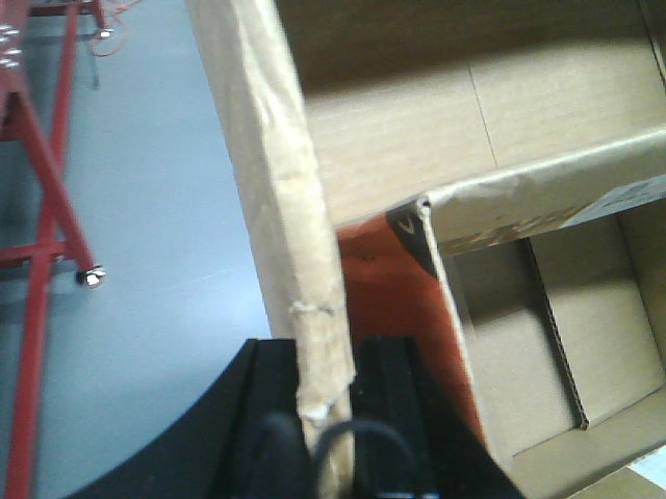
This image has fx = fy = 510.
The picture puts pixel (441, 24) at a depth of 31.6 centimeters.
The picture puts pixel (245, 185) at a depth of 13.8 centimeters.
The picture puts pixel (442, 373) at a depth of 15.7 centimeters.
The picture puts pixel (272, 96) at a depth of 11.4 centimeters.
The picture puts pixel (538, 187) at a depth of 18.2 centimeters.
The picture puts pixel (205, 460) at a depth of 7.2 centimeters.
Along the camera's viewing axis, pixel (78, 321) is 121.3 centimeters out.
